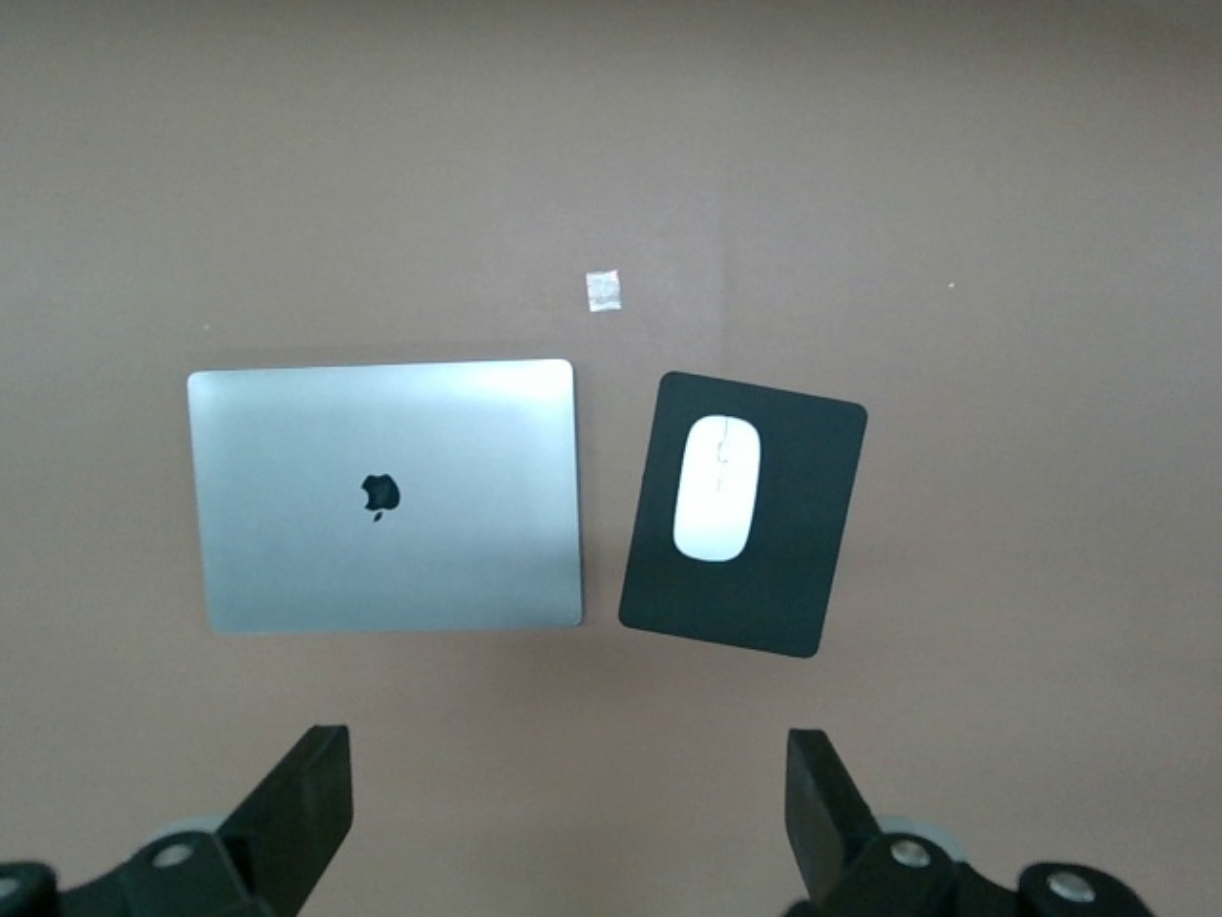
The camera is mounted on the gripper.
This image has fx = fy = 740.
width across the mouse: 5.8 cm
